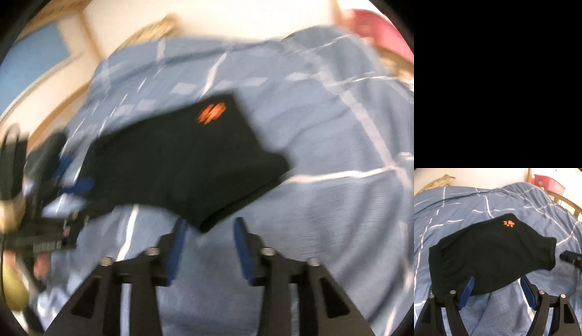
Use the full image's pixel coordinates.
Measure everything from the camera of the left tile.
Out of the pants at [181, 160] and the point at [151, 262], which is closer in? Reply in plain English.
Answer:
The point at [151, 262] is the nearer one.
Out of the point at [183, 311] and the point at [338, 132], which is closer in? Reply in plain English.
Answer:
The point at [183, 311] is the nearer one.
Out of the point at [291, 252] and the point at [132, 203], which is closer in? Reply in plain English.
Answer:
The point at [291, 252] is the nearer one.
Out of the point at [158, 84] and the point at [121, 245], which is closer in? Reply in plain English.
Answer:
The point at [121, 245] is the nearer one.
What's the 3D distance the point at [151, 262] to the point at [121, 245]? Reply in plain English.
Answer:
~0.122m
